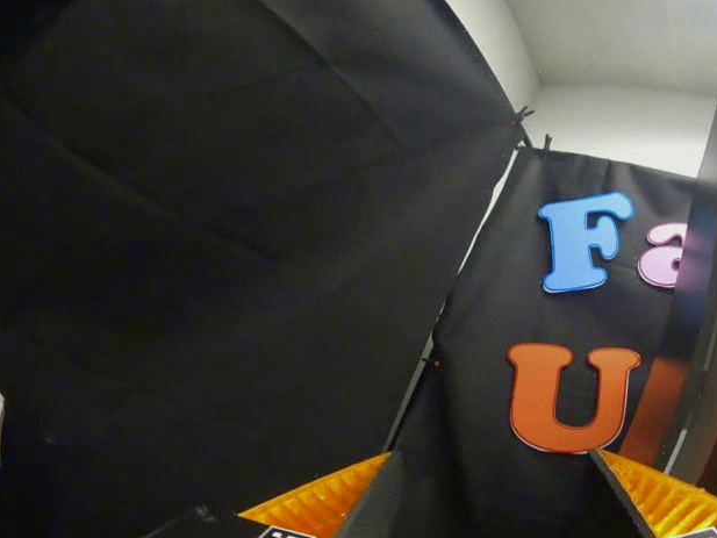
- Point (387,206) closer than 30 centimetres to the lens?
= No.
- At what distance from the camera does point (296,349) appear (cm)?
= 64.8
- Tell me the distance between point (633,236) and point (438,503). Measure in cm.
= 89.9
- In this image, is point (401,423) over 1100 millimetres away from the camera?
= No.
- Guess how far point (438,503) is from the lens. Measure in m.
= 0.708
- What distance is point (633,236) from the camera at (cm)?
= 72.3
